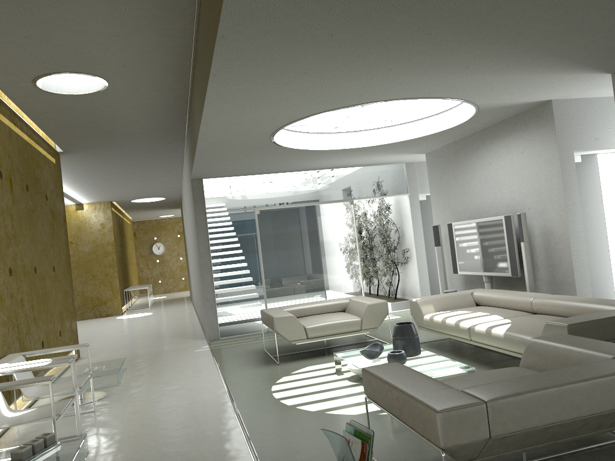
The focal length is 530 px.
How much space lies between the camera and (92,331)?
39.8 feet

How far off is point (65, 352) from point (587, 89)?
744cm

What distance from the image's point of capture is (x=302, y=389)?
512 centimetres

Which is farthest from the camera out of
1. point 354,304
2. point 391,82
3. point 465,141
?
point 465,141

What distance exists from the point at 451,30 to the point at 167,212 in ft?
61.3

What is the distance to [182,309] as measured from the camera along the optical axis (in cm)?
1493

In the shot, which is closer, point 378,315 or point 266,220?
point 378,315

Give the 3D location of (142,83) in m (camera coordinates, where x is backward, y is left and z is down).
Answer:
(-5.72, 1.77, -1.58)

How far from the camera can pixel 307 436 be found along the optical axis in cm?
385

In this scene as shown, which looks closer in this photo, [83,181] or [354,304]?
[354,304]

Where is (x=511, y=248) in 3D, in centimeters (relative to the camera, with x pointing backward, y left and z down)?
(-664, -254, 22)

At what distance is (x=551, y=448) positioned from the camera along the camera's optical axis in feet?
10.4

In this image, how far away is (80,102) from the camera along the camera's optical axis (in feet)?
20.0

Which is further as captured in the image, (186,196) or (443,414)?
(186,196)

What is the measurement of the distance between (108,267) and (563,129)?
504 inches

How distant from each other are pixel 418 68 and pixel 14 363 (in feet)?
13.6

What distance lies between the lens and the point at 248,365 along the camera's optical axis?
255 inches

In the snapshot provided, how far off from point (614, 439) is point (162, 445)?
3074 millimetres

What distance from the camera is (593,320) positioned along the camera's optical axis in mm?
3999

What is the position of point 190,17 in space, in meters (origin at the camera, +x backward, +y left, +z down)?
(-4.27, 0.94, -1.71)

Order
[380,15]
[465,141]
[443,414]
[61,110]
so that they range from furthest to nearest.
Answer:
[465,141] > [61,110] > [380,15] > [443,414]

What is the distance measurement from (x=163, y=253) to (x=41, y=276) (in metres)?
16.9

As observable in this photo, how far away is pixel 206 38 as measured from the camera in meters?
3.84
